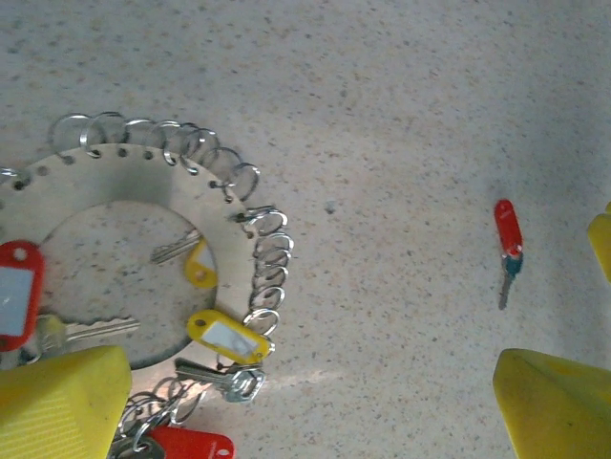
<question>When laying out callouts, which side of the red tag located at (x=183, y=444), right or left, is farther from the gripper?
(A) left (B) right</question>
<answer>A</answer>
<question>After a horizontal flip (left swapped with right), which half of the image would the red tag located at (x=183, y=444) be in, right or left?
(A) left (B) right</question>
<answer>B</answer>
<question>From the camera's view, the space between the red-tagged key located at (x=22, y=262) and the silver key located at (x=239, y=384) lies on which side of the red-tagged key located at (x=22, y=262), left or right?
(A) left (B) right</question>
<answer>B</answer>
<question>If the yellow-tagged key located at (x=211, y=327) swapped spots with whatever lies at the centre of the frame, would the yellow-tagged key located at (x=211, y=327) head left or right?
(A) right (B) left</question>
<answer>A</answer>
<question>In top-left-origin pixel coordinates, would checking whether the y of the silver key located at (x=239, y=384) exceeds the y of the red-tagged key located at (x=22, y=262) return true?
(A) no (B) yes</question>
<answer>B</answer>
<question>If you cropped inward from the left edge of this photo, which would be cut off first, the yellow-tagged key located at (x=211, y=327) or the red-tagged key located at (x=22, y=262)?
(A) the red-tagged key (B) the yellow-tagged key</question>
<answer>A</answer>
